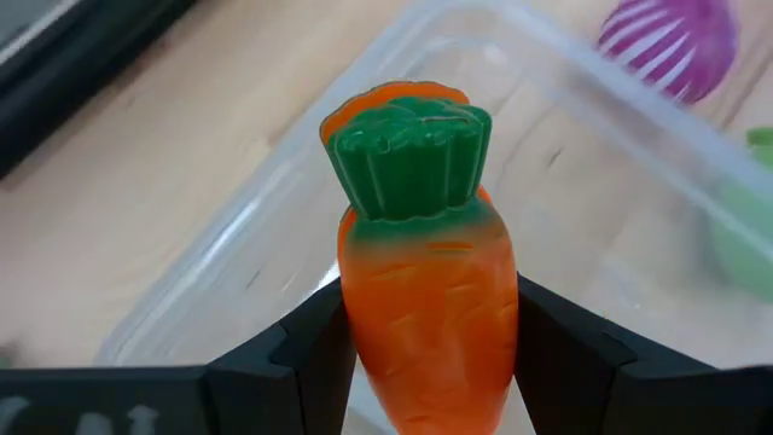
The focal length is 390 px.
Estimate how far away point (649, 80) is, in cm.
16.9
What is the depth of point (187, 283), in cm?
16.0
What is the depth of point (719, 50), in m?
0.162
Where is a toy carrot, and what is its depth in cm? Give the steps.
Position in the image: (425, 249)
Edge pixels: (341, 272), (511, 248)
Size in the image = sqrt((511 - 341)**2 + (272 - 248)**2) = 172 px
True size ~ 3.3 cm
Distance = focal length * true size / size in the image = 390 * 3.3 / 172 = 7.5 cm
